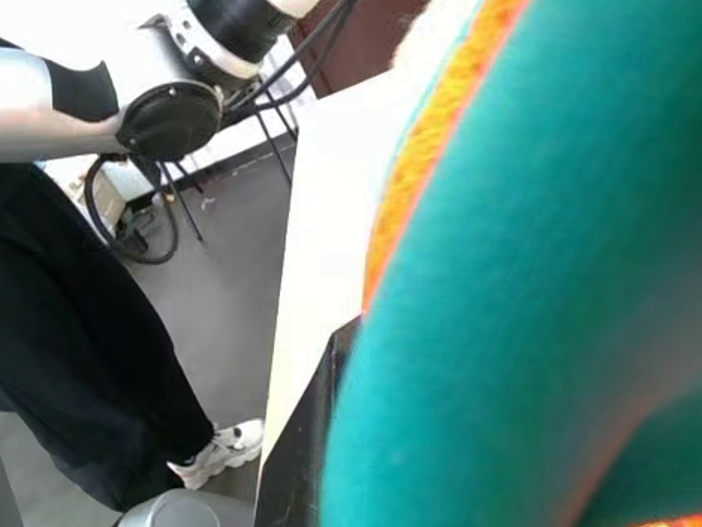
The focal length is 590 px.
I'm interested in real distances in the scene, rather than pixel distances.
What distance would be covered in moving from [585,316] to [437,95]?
22 millimetres

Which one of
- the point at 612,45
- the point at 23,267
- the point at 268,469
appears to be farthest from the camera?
the point at 23,267

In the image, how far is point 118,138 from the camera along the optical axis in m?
0.338

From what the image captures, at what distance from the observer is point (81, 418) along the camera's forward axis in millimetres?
868

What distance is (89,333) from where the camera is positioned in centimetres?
89.0

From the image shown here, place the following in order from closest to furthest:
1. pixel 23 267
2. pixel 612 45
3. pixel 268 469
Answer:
pixel 612 45 → pixel 268 469 → pixel 23 267

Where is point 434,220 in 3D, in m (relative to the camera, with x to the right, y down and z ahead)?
(0.007, -0.003, 0.048)

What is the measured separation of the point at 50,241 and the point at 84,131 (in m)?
0.578

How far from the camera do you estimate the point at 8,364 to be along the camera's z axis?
81.2 centimetres

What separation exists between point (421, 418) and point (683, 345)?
26 millimetres

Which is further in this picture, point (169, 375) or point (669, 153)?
point (169, 375)

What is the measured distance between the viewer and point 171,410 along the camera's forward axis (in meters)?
0.994

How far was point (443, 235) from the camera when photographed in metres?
0.048

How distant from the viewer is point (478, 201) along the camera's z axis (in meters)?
0.046

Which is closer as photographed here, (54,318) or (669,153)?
(669,153)

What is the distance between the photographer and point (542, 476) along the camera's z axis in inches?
2.03

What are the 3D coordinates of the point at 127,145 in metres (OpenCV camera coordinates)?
(-0.130, -0.068, 0.345)

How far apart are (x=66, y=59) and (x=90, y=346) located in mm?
645

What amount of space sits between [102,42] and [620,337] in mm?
356

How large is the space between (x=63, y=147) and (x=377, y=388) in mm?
332

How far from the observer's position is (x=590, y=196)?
0.147 feet

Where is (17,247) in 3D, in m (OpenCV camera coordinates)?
(-0.451, -0.021, 0.796)
